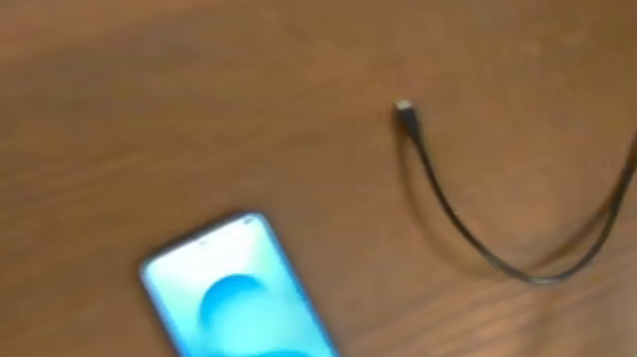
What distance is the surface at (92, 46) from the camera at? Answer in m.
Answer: ~0.389 m.
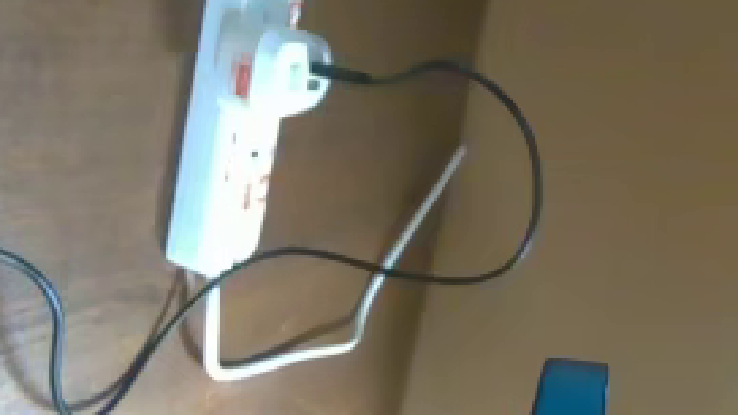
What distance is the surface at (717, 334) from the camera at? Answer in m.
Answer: ~0.769 m.
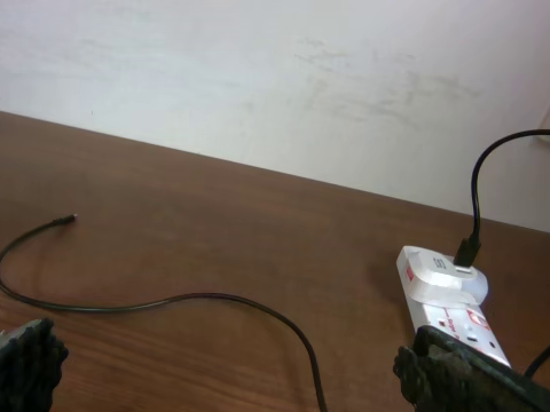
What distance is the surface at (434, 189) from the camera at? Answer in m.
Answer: ~0.631 m.
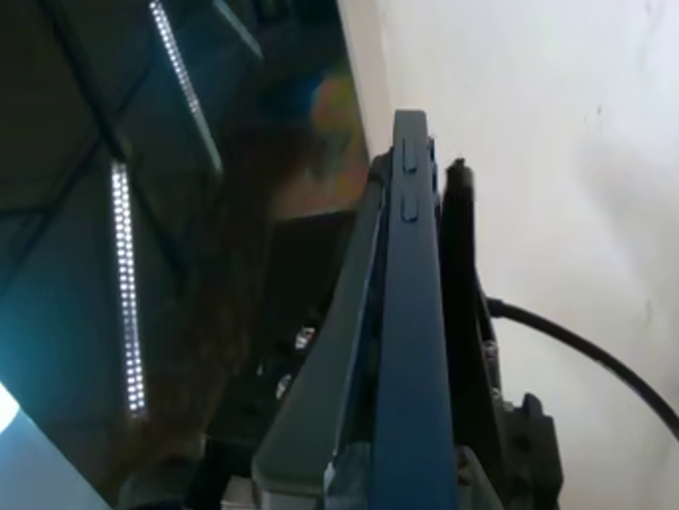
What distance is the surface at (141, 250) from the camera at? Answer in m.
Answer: ~0.868 m.
